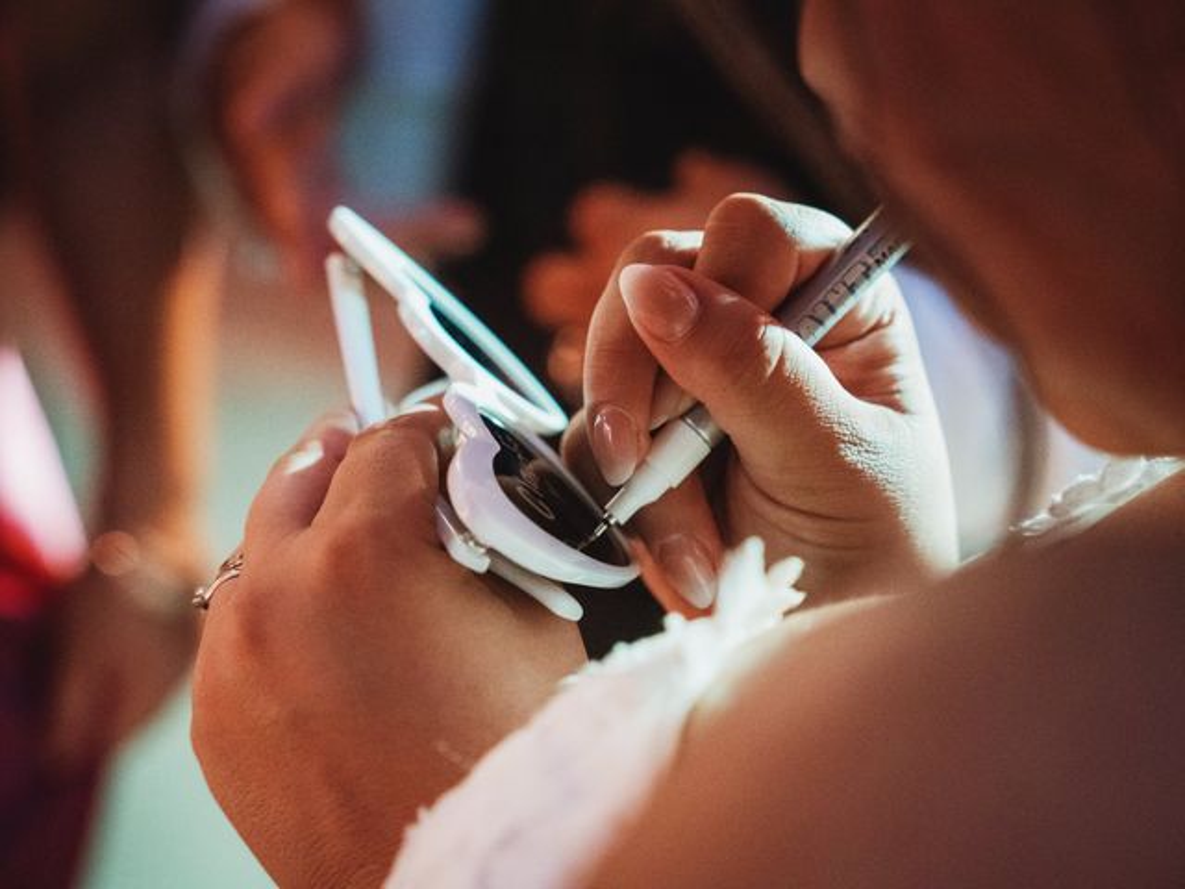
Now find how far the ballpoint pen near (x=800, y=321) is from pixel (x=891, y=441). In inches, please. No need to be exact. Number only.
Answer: 2
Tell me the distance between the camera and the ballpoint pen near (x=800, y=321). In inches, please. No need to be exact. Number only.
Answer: 16
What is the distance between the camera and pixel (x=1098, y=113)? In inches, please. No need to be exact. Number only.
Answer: 12
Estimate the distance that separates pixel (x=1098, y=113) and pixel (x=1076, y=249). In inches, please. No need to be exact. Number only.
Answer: 1
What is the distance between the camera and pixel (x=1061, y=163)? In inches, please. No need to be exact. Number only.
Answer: 12
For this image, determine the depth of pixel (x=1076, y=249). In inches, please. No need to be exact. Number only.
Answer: 12
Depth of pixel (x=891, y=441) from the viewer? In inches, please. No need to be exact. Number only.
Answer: 17
